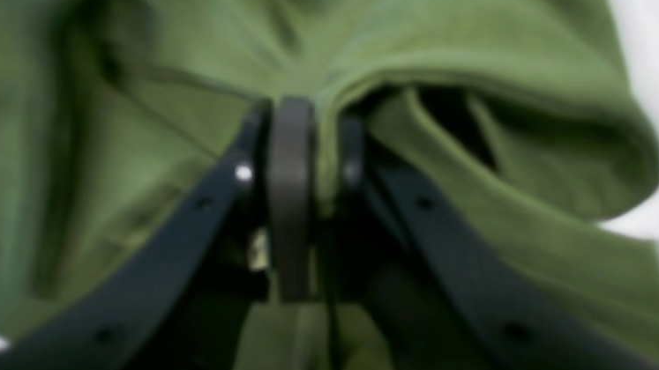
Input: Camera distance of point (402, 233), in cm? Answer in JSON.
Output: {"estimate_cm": 8.0}
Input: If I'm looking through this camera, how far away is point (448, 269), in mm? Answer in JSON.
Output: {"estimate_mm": 69}
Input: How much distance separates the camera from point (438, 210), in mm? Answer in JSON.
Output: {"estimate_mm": 82}
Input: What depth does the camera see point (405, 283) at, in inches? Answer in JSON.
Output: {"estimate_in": 3.1}
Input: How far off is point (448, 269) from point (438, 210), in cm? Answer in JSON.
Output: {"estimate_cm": 1.5}
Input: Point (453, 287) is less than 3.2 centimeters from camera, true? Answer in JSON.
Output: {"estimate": false}
